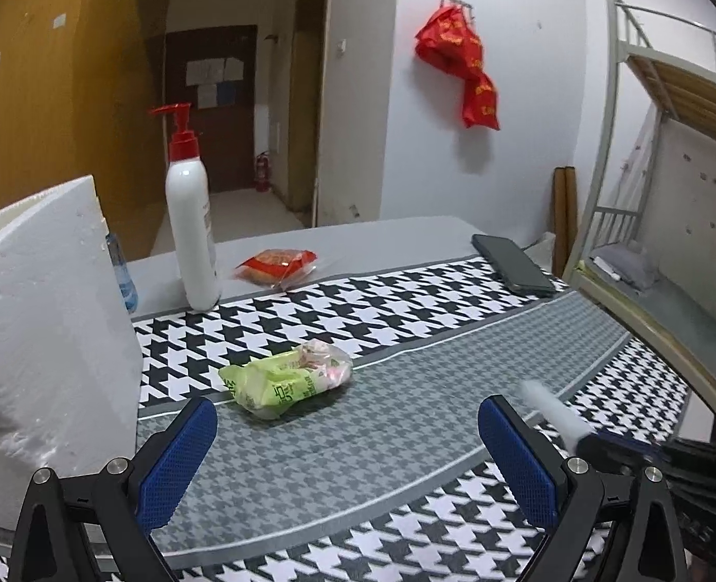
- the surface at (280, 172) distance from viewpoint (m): 2.92
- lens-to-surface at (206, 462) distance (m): 0.16
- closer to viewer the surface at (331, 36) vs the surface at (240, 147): surface at (331, 36)
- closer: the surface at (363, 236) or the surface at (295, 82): surface at (363, 236)
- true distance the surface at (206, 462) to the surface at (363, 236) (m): 0.37
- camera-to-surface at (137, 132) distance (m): 1.66
